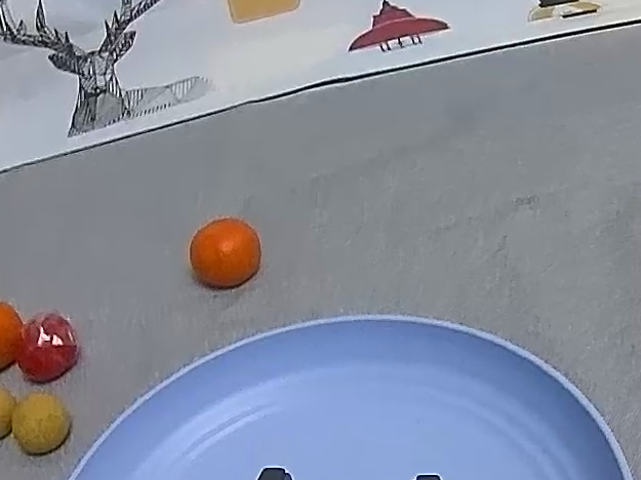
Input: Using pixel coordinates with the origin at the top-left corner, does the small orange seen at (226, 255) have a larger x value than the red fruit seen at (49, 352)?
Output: yes
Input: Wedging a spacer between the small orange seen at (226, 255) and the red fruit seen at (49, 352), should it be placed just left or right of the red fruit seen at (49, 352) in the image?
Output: right
